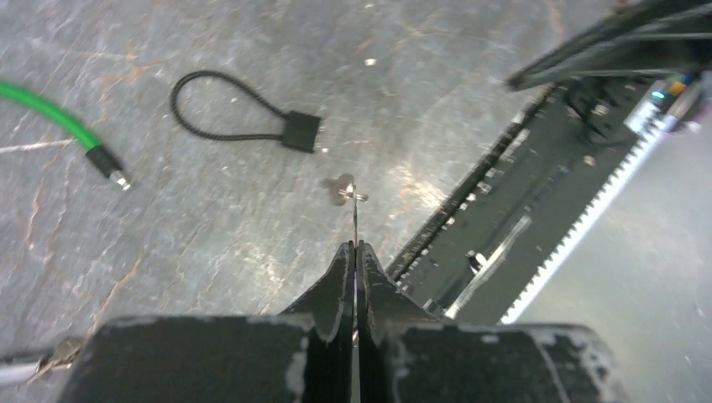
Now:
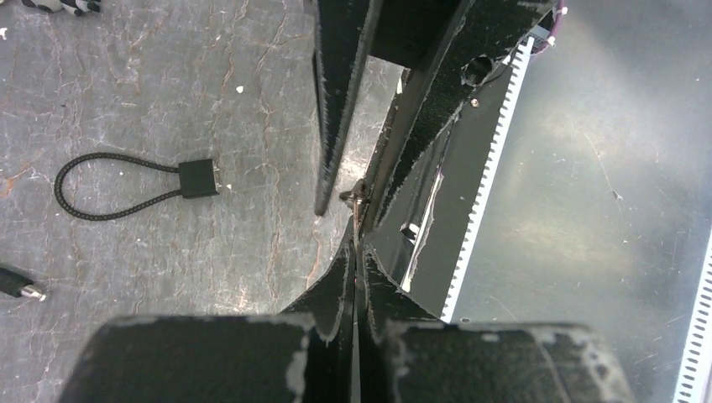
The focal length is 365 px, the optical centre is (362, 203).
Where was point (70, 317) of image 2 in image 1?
[140, 215]
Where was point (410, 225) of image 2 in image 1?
[478, 255]
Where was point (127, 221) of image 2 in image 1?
[221, 146]
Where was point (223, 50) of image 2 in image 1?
[369, 19]
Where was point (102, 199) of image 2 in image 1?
[208, 117]
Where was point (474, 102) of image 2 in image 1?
[589, 159]
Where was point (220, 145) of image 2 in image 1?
[331, 108]
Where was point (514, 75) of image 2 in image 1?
[638, 146]
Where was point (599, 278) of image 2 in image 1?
[645, 384]
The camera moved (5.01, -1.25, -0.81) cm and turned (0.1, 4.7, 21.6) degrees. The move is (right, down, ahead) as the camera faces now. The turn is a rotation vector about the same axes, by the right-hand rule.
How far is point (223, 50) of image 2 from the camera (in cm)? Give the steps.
Match in image 1: (369, 19)
Lens distortion: small
Without the rotation = (369, 19) rotated by (-0.1, -4.7, -21.6) degrees = (271, 34)
Disparity in x = 271 − 223 = 48 px
Pixels from centre = 271 − 362 = -91 px
Depth = (focal length × move right − pixels from centre × move ahead) ÷ disparity = (365 × 5.01 − (-91) × (-0.81)) ÷ 48 = (1828.65 − 73.71) ÷ 48 = 1754.94 ÷ 48 = 36.6 cm
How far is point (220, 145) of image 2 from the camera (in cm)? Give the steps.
Match in image 1: (331, 108)
Lens distortion: small
Without the rotation = (331, 108) rotated by (-0.1, -4.7, -21.6) degrees = (268, 131)
Disparity in x = 268 − 220 = 48 px
Pixels from centre = 268 − 362 = -94 px
Depth = (focal length × move right − pixels from centre × move ahead) ÷ disparity = (365 × 5.01 − (-94) × (-0.81)) ÷ 48 = (1828.65 − 76.14) ÷ 48 = 1752.51 ÷ 48 = 36.5 cm
